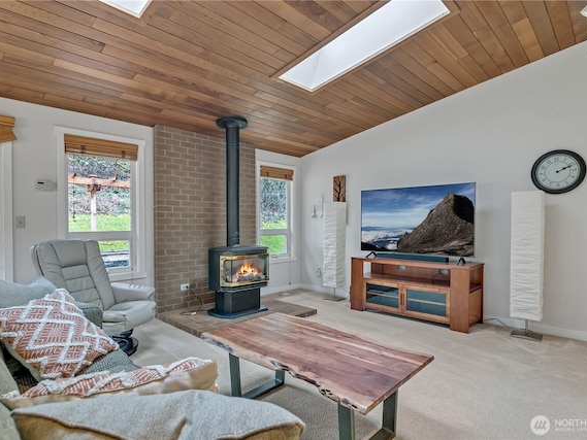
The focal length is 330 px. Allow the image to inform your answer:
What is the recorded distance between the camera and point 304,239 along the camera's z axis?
5601 mm

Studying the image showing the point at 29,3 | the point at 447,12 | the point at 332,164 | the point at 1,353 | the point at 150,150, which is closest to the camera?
the point at 1,353

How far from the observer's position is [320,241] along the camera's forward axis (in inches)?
212

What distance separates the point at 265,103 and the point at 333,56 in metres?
0.87

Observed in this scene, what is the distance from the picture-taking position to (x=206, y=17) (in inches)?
90.3

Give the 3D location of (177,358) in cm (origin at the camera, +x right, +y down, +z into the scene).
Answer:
(-97, 116, 278)

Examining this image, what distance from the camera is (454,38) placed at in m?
2.85

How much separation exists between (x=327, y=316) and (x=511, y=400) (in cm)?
213

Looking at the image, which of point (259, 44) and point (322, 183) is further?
point (322, 183)

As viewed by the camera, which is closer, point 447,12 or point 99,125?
point 447,12

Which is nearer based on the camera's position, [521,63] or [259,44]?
[259,44]

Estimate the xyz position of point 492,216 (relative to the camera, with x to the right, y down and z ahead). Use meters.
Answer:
(2.23, -0.04, 3.70)

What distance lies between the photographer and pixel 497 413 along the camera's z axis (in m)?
1.97

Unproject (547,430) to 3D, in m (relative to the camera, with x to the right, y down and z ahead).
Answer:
(1.41, 1.17, 1.83)

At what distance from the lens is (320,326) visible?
228cm

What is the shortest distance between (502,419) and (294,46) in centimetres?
295

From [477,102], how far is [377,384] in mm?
3573

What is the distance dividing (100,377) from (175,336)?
2.63 meters

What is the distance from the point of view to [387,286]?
4.10 metres

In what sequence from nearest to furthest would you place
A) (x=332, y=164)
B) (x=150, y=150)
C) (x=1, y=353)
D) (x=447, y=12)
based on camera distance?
(x=1, y=353) < (x=447, y=12) < (x=150, y=150) < (x=332, y=164)

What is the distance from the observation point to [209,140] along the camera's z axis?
4380 mm

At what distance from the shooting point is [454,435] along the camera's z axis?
70.2 inches

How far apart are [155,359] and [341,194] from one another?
3356 millimetres
